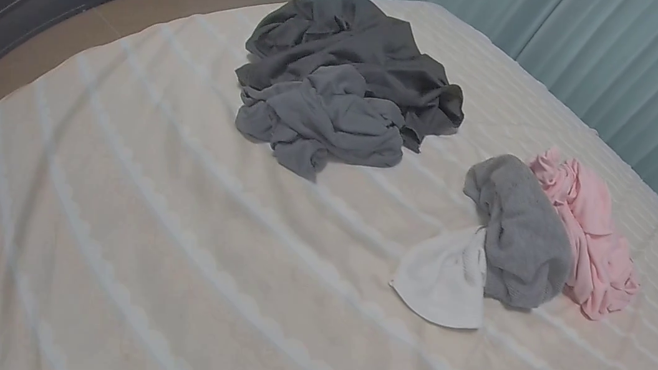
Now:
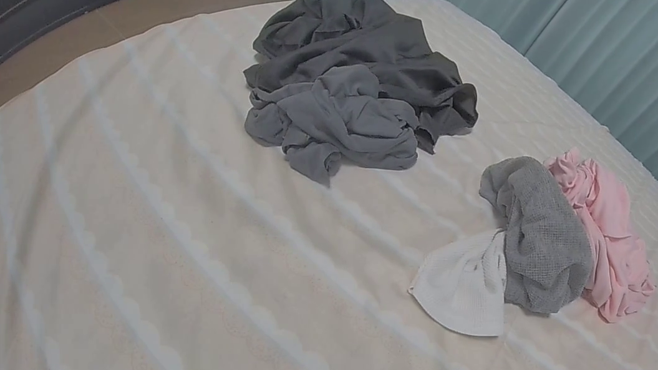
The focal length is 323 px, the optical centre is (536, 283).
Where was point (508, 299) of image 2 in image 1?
[488, 293]
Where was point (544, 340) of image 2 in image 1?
[524, 334]
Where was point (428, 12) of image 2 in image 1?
[418, 15]
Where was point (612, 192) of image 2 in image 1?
[593, 190]
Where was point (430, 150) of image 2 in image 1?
[415, 148]
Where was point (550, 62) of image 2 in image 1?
[541, 65]
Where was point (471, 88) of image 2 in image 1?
[457, 89]
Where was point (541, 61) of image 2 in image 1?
[532, 64]
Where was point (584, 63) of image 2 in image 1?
[575, 67]
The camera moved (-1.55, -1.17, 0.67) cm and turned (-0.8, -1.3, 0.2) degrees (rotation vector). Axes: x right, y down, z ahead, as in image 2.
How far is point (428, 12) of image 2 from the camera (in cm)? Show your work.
Same point in image 1: (418, 15)
Lens distortion: too large to triangulate
Depth ≈ 76.3 cm
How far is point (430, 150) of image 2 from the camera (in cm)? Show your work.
Same point in image 1: (415, 148)
Lens distortion: too large to triangulate
Depth ≈ 44.7 cm
